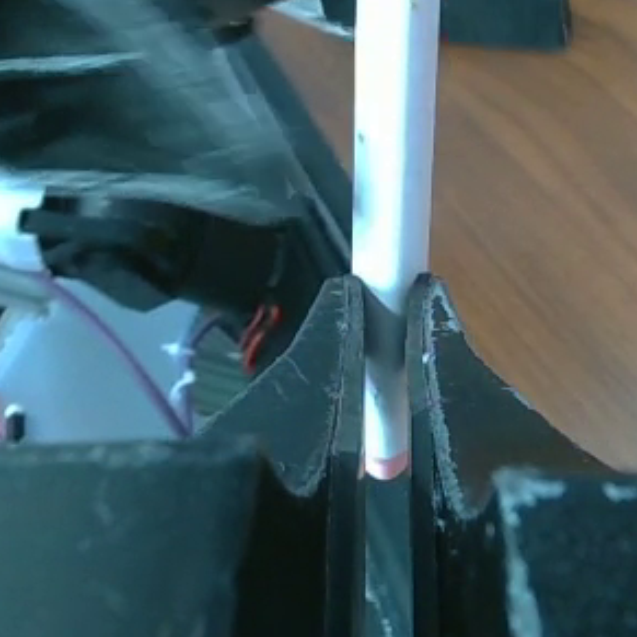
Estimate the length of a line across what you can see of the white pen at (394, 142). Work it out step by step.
Physical size ~ 1.2 cm
Endpoints: (355, 141), (431, 144)
Size in the image = sqrt((431 - 355)**2 + (144 - 141)**2) = 76 px
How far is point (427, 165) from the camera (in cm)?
13.5
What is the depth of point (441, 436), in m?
0.082
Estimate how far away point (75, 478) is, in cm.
3.3
